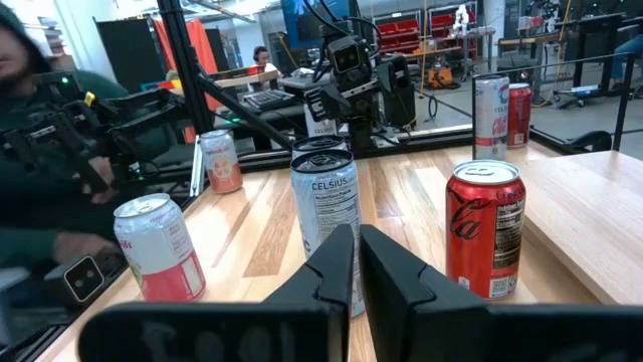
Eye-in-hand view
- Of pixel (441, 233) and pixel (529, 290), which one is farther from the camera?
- Pixel (441, 233)
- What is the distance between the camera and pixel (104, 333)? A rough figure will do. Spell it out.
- Three centimetres
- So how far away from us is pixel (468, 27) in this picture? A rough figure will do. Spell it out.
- Four hundred forty-two centimetres
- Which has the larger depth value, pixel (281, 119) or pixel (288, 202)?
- Pixel (281, 119)
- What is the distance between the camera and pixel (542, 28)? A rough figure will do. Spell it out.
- Four hundred three centimetres
